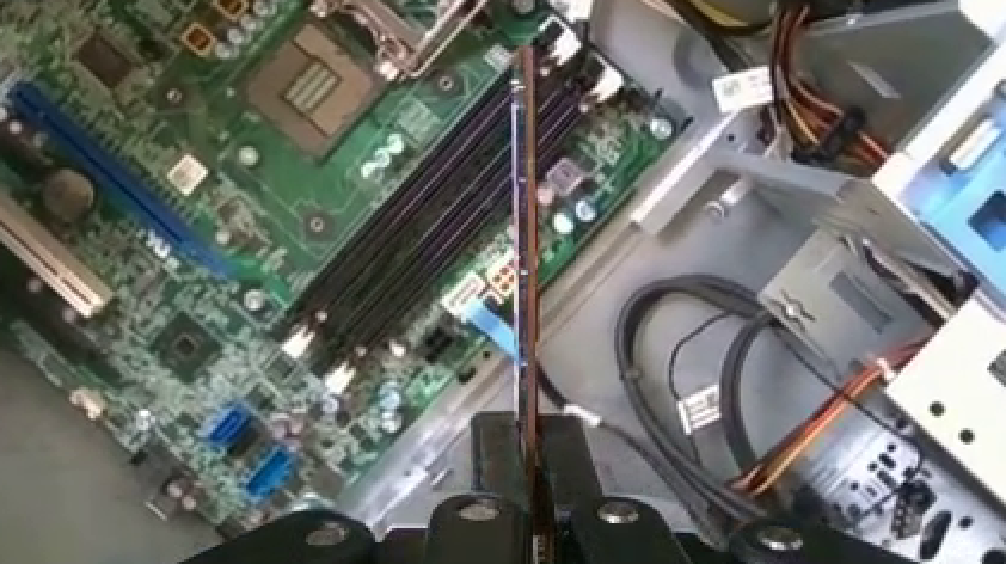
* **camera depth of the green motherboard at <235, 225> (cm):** 37.2
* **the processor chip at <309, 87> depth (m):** 0.367
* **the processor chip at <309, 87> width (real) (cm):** 4.1
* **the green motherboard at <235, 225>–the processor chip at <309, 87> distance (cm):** 6.2
